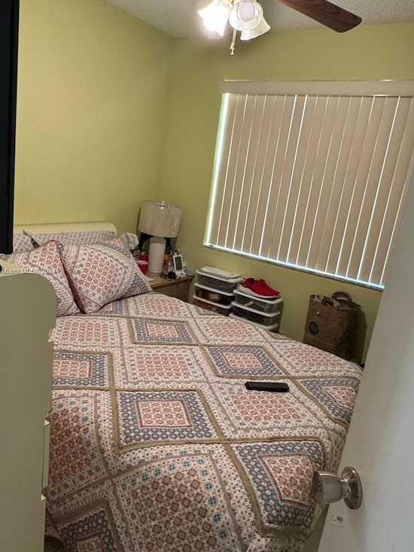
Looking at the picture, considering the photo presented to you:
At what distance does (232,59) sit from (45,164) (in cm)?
161

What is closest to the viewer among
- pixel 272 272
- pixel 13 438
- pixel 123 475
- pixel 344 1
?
pixel 13 438

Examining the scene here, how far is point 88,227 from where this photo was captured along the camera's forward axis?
3.00 m

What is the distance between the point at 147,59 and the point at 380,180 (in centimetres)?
195

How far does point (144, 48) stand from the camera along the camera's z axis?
3.15 meters

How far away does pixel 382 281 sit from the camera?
9.37ft

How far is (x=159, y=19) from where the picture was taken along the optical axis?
3001mm

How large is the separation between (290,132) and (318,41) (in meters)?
0.61

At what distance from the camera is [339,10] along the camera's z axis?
69.6 inches

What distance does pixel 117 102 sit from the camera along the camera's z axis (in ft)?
10.1

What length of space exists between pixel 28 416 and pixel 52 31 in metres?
2.46

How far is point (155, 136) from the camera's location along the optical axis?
3.49 metres

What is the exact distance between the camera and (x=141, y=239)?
11.9 ft

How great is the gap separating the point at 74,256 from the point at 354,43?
2244 mm

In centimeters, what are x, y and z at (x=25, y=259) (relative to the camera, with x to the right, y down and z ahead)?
(-100, -9, 229)

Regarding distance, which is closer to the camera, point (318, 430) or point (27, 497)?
point (27, 497)

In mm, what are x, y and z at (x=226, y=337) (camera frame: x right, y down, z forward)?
(105, 340, 2323)

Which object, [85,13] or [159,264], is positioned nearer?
[85,13]

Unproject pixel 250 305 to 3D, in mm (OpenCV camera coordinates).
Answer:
(330, 223, 3219)

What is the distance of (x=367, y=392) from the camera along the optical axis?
714 millimetres

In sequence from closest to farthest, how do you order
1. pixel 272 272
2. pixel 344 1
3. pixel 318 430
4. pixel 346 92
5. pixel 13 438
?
pixel 13 438, pixel 318 430, pixel 344 1, pixel 346 92, pixel 272 272

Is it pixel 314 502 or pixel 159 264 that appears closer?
pixel 314 502

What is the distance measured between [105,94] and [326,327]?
2240 mm
